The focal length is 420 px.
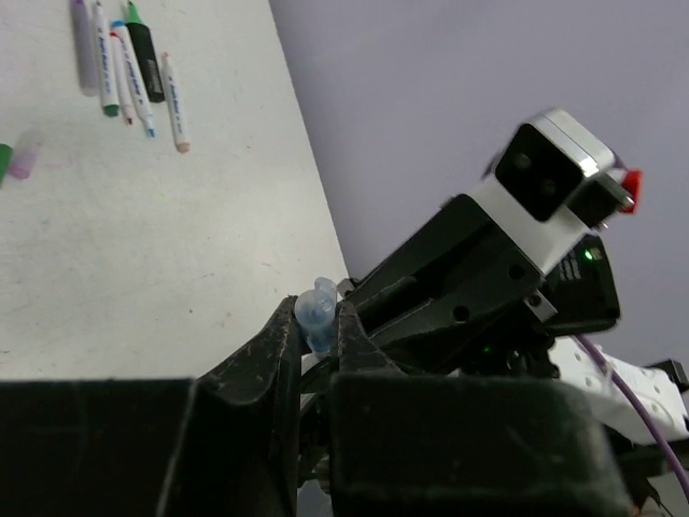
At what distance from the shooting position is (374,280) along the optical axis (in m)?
0.202

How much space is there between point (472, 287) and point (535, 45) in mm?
596

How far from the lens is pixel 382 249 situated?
0.797 meters

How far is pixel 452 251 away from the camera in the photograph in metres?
0.208

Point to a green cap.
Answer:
(3, 161)

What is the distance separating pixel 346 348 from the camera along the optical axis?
0.098 meters

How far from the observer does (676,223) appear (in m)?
0.609

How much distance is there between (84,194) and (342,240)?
1.735 feet

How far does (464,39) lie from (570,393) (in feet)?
2.473

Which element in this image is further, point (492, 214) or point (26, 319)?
point (26, 319)

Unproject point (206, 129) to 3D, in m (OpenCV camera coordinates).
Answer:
(-0.155, -0.158, 0.501)

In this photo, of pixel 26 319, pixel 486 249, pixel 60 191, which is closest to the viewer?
pixel 486 249

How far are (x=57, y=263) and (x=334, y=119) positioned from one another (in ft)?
1.878

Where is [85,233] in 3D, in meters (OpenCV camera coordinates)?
(-0.204, -0.024, 0.342)

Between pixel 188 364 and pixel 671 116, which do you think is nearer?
pixel 188 364

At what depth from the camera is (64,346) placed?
0.309m

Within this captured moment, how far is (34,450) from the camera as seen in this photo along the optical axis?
3.1cm

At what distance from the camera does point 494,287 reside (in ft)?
0.647
